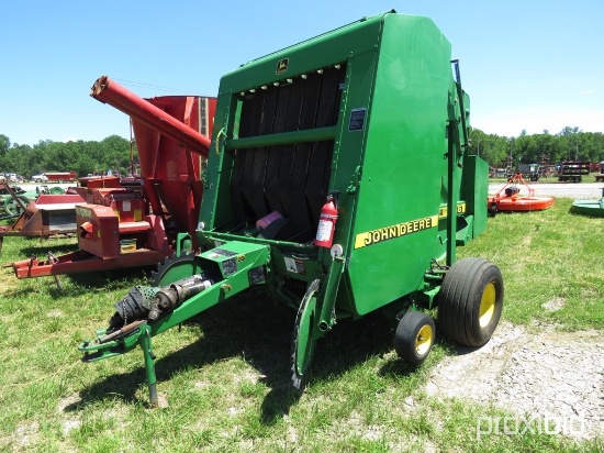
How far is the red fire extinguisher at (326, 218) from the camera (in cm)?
302.5
